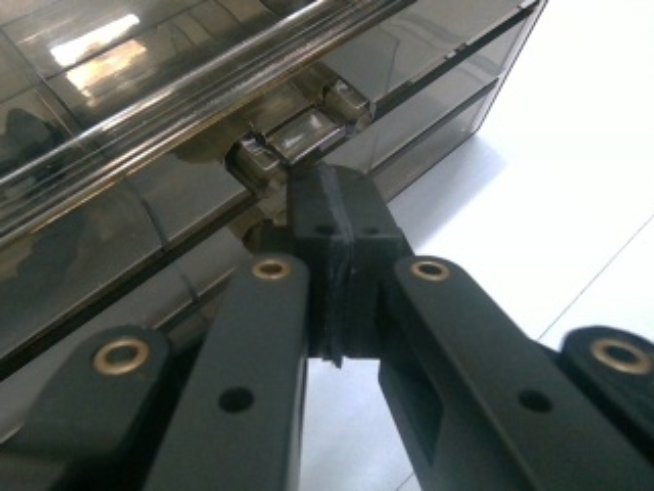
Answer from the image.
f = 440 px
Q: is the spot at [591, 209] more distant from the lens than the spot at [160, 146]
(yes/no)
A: yes
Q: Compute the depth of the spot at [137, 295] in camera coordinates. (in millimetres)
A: 103
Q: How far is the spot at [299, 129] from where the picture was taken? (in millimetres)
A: 97
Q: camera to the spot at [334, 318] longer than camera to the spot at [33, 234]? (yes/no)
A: yes
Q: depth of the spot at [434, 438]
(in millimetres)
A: 69
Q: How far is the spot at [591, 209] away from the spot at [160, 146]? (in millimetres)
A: 188
